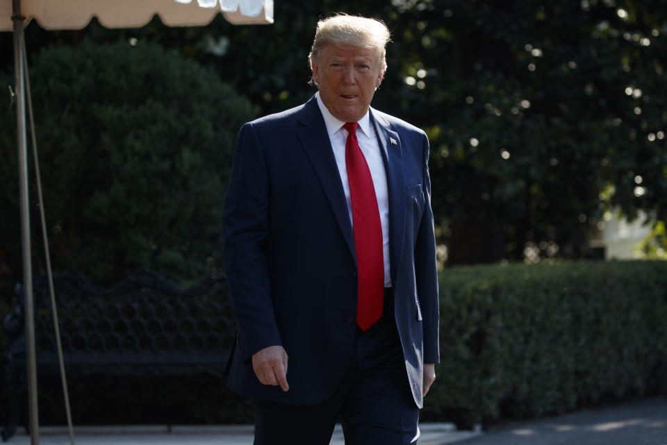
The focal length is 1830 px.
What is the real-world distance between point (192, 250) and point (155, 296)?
1346mm

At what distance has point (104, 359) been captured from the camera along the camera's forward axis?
40.3ft

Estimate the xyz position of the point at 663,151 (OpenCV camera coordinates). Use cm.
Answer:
(315, -67, 1748)

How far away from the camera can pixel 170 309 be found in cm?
1256

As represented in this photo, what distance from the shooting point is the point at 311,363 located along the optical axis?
228 inches

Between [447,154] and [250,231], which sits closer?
[250,231]

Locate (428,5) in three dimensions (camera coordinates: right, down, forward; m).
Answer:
(1.04, -2.38, 20.16)

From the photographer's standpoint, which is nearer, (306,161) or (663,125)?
(306,161)

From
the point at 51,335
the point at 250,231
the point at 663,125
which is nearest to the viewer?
the point at 250,231

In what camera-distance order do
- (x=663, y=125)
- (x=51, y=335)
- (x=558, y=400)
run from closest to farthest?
(x=51, y=335), (x=558, y=400), (x=663, y=125)

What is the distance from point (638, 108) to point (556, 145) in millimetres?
889

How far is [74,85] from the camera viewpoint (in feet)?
44.3

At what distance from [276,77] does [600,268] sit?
3670mm

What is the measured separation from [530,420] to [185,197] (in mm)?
3262

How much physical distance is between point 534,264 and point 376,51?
34.9 ft

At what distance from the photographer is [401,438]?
5.86 m

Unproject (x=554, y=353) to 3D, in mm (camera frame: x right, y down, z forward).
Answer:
(1757, 1043, 14594)

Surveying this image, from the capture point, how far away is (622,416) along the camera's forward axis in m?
14.7

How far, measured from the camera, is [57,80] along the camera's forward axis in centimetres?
1356

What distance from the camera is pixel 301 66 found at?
705 inches

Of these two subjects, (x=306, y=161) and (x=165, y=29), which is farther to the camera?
(x=165, y=29)

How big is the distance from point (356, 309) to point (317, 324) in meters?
0.14

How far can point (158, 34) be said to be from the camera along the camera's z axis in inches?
699
